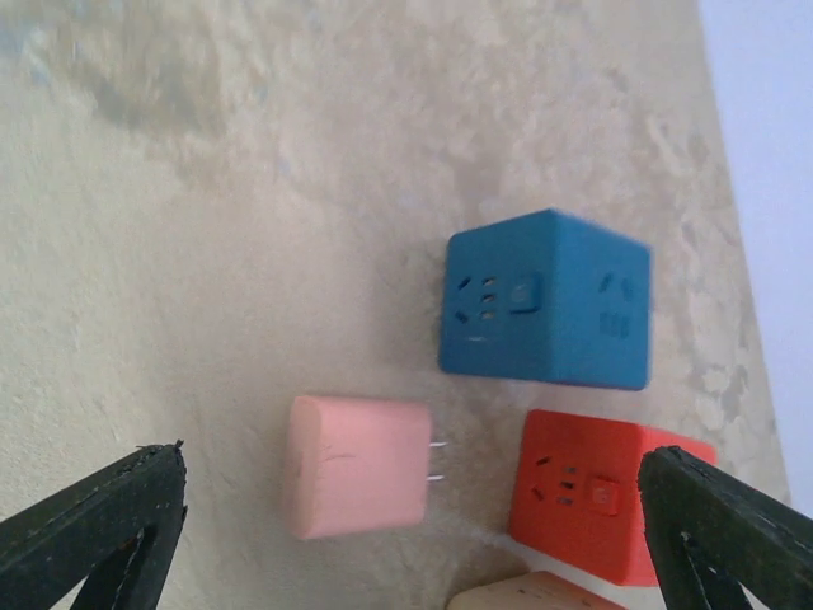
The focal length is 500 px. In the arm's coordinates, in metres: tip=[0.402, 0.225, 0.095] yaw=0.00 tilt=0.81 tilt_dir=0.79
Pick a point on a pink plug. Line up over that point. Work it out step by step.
Pink plug: at (357, 456)
Where the gripper would land: (258, 420)
Offset right in the image ~ 0.022 m
Offset up in the image ~ -0.009 m
Image right, in the arm's axes = (cos(yaw), sin(yaw)) = (cos(0.00), sin(0.00)) = (1.000, 0.000)
Image up, in the arm's axes = (-sin(yaw), cos(yaw)) = (0.000, 1.000)
Move = offset right * image right + offset up * image up = 0.022 * (1.000, 0.000) + (-0.009) * (0.000, 1.000) = (0.022, -0.009) m
New position = tip + move = (0.402, 0.225) + (0.022, -0.009) = (0.424, 0.216) m
Distance to move = sqrt(0.022**2 + (-0.009)**2) = 0.024 m
Lined up before moving (within 0.02 m)? 0.024 >= 0.02, so no
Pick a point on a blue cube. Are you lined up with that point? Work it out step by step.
Blue cube: at (546, 289)
Where the gripper would land: (258, 420)
Offset right in the image ~ 0.076 m
Offset up in the image ~ 0.044 m
Image right, in the arm's axes = (cos(yaw), sin(yaw)) = (cos(0.00), sin(0.00)) = (1.000, 0.000)
Image up, in the arm's axes = (-sin(yaw), cos(yaw)) = (0.000, 1.000)
Move = offset right * image right + offset up * image up = 0.076 * (1.000, 0.000) + 0.044 * (0.000, 1.000) = (0.076, 0.044) m
New position = tip + move = (0.402, 0.225) + (0.076, 0.044) = (0.478, 0.269) m
Distance to move = sqrt(0.076**2 + 0.044**2) = 0.088 m
Lined up (within 0.02 m)? 0.088 >= 0.02, so no
